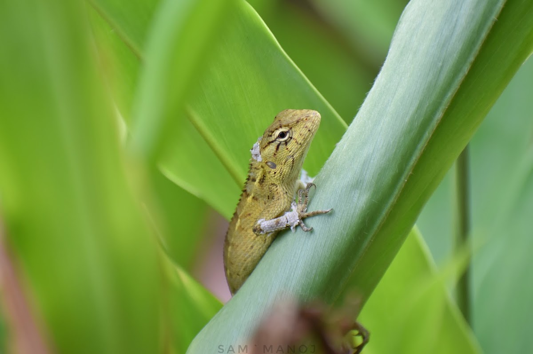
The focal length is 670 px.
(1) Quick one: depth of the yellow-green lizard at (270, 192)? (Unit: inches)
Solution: 7.2 in
